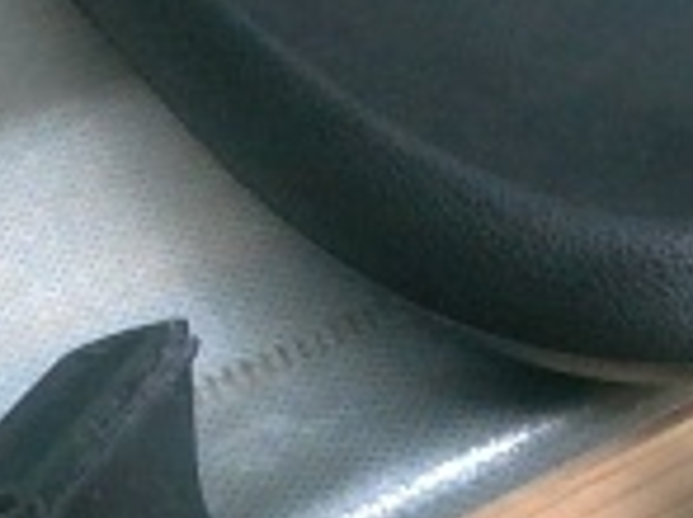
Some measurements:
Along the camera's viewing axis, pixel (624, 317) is nine centimetres out.
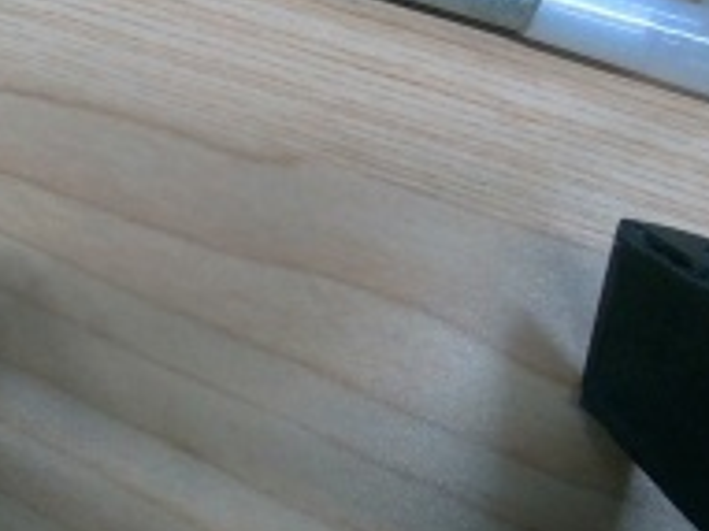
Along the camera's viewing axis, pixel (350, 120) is twelve centimetres out.
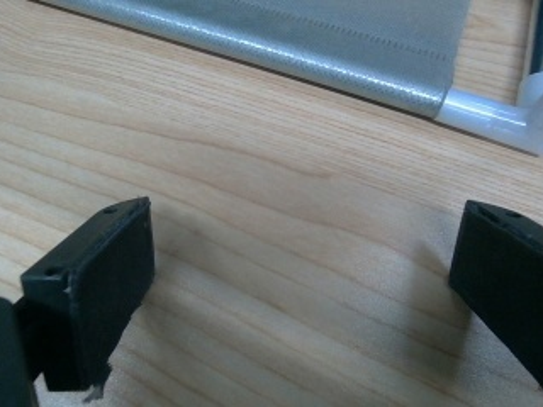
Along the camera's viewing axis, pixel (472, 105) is twelve centimetres out.
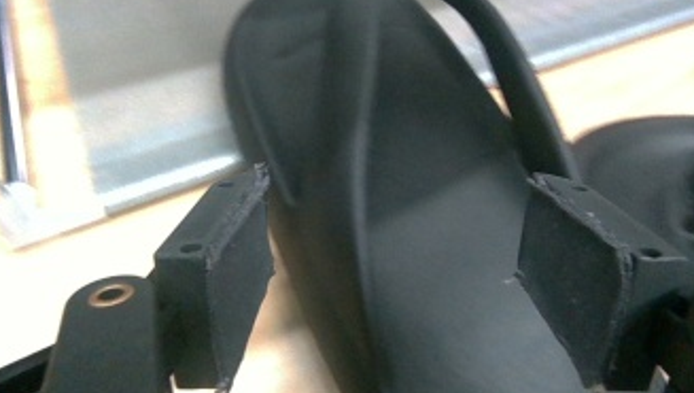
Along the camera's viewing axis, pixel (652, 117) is twenty-one centimetres out.
